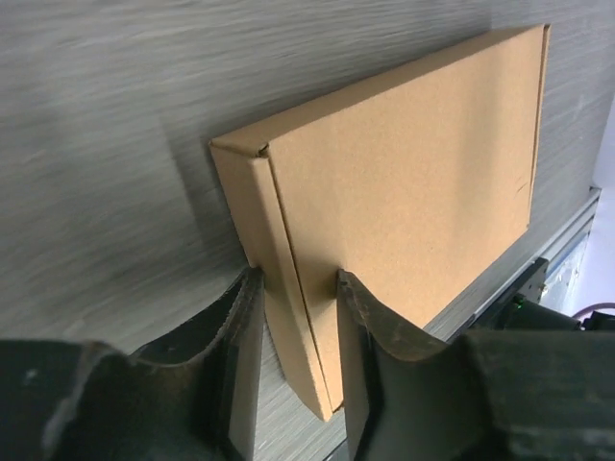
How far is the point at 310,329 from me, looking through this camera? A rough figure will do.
It's about 0.15 meters away.
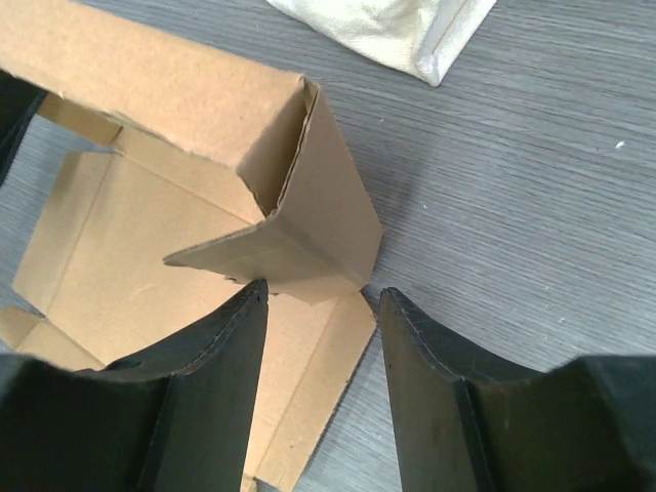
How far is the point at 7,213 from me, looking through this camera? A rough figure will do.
It's about 0.31 meters away.
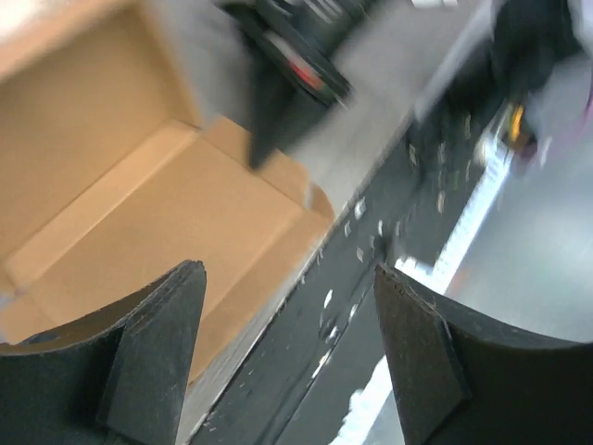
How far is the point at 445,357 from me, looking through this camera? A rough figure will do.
It's about 0.08 meters away.
